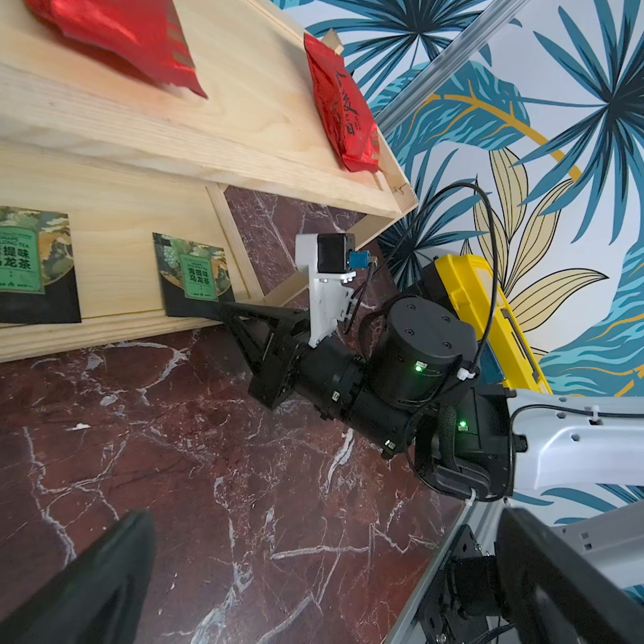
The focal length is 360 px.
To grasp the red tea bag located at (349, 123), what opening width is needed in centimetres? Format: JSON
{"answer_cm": 3.5}
